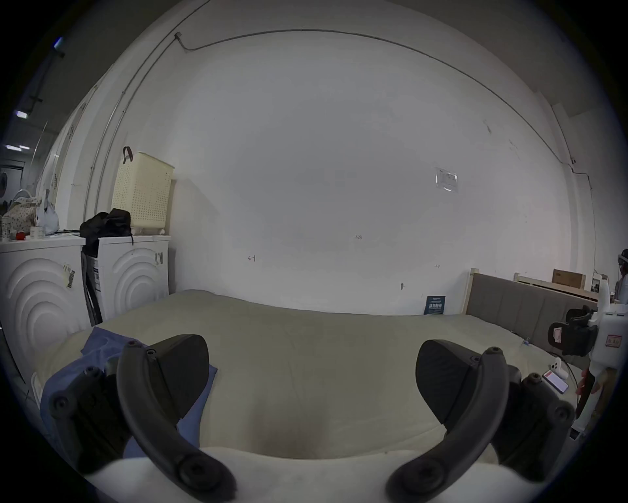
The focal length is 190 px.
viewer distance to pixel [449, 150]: 107 cm
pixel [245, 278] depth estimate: 111 cm
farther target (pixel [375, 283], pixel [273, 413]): pixel [375, 283]
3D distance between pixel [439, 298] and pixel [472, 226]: 63 cm
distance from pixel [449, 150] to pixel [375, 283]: 122 cm
